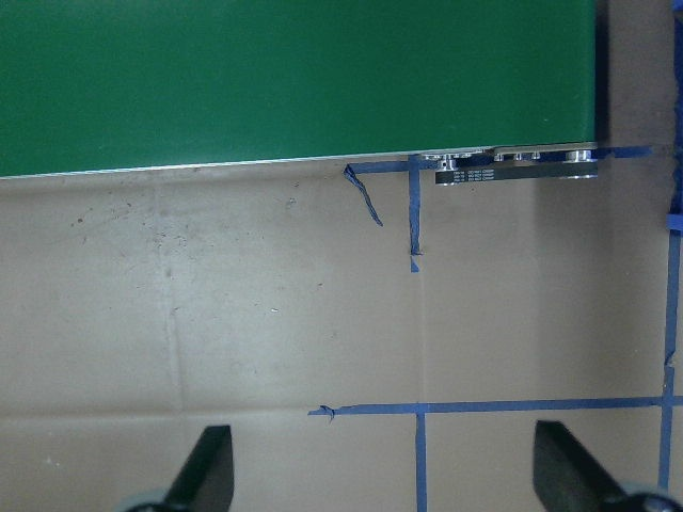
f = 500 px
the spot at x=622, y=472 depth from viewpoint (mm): 490
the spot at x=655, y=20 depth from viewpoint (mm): 433
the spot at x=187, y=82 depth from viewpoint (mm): 397
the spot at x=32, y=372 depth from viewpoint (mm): 515
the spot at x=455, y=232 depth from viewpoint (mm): 470
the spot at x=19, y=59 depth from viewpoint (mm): 404
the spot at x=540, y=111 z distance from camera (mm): 384
